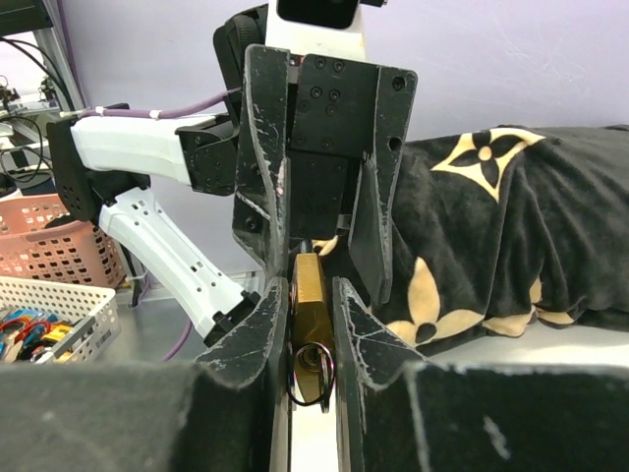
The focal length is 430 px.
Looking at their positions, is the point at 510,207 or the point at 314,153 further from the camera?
the point at 510,207

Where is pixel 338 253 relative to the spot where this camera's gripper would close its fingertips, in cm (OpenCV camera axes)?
(3.2, 0.6, 41.2)

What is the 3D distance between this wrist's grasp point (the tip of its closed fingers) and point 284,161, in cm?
7.2

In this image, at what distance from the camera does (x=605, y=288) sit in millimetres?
551

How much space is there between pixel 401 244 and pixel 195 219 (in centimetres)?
43.9

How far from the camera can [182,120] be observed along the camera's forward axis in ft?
1.292

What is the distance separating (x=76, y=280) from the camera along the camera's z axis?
0.793 meters

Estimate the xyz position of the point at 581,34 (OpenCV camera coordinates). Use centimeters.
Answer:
(42.6, -32.1, 66.9)

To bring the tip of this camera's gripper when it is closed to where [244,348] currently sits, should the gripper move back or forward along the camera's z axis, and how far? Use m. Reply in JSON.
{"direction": "back", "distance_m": 0.065}

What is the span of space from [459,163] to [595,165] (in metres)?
0.175

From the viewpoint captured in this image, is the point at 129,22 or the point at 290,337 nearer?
the point at 290,337

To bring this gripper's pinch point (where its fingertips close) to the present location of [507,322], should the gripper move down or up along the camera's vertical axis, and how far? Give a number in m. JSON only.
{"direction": "down", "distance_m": 0.104}

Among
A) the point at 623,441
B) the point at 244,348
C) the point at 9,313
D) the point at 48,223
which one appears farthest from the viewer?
the point at 48,223

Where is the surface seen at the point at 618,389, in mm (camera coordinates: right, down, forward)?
(24, 12, 33)

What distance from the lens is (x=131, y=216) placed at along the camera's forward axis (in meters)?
0.501

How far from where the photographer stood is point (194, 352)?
669 millimetres

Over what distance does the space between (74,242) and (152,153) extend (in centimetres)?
44.8

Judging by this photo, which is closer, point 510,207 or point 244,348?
point 244,348

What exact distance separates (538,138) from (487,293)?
227mm

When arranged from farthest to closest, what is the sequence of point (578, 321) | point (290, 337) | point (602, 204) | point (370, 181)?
point (578, 321)
point (602, 204)
point (370, 181)
point (290, 337)

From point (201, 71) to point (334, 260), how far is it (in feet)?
1.268

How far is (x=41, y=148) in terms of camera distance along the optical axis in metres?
0.660

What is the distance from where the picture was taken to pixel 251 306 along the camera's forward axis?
0.511 meters

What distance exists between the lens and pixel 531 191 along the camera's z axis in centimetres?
55.3

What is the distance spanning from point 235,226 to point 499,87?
2.099ft

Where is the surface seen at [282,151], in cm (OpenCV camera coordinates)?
(-1.5, -3.9, 20.0)

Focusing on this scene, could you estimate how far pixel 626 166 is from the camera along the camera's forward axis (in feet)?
1.869
